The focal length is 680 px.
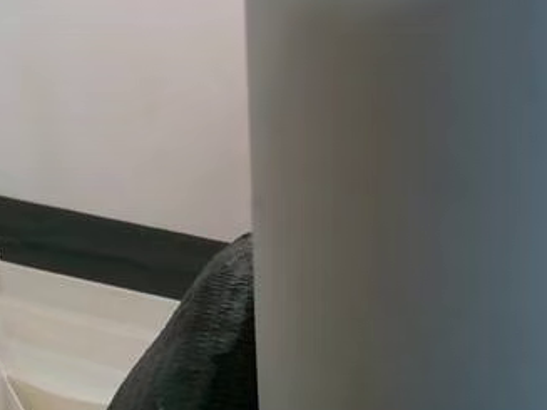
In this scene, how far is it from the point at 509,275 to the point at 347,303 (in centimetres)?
1.3

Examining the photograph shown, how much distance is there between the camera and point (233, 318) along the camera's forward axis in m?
0.072

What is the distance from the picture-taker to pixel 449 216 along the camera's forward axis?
0.165 feet

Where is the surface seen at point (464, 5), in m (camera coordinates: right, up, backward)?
(0.013, 0.013, -0.044)

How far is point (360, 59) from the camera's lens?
1.92 inches

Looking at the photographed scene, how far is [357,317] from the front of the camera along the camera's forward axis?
2.16 inches

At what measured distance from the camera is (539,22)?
1.75 inches

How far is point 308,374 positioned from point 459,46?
0.095ft

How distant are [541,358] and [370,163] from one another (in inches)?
0.82

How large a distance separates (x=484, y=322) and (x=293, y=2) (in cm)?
2.9

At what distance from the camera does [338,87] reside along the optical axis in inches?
1.99

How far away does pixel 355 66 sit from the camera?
4.9 cm

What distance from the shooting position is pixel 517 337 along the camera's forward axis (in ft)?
0.173

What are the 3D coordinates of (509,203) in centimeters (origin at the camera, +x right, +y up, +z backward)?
(1.8, 0.0, -5.0)

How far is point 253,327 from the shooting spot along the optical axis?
0.232ft

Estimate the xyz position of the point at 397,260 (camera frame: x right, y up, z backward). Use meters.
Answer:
(0.010, -0.004, -0.053)
